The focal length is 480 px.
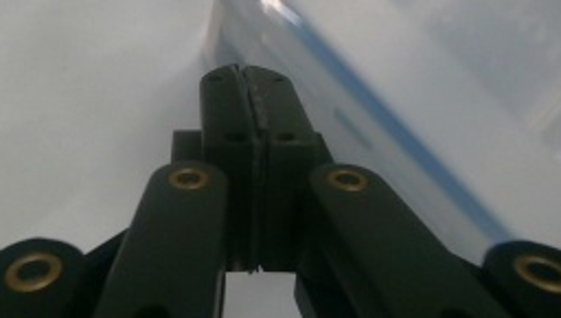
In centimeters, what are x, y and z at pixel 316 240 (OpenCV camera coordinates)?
(0.5, 1.2, 7.7)

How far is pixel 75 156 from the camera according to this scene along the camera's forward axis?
146mm

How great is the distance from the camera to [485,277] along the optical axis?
6.7 cm

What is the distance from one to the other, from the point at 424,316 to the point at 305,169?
35mm

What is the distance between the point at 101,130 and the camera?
5.94 inches

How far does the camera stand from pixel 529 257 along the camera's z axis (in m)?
0.070

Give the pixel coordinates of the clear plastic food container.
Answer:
[454,33]

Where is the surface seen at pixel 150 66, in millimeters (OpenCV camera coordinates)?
(-46, -33, 162)

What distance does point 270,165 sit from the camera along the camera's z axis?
8.6cm

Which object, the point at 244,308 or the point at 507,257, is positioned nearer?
the point at 507,257

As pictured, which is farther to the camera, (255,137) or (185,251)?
(255,137)

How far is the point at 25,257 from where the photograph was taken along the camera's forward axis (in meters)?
0.060

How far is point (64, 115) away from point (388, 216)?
0.117m

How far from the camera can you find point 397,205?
0.075 metres

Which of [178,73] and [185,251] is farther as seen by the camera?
[178,73]

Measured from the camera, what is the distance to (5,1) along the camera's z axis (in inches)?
5.95

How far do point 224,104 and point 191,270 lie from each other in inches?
1.78

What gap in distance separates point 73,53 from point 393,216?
0.420ft
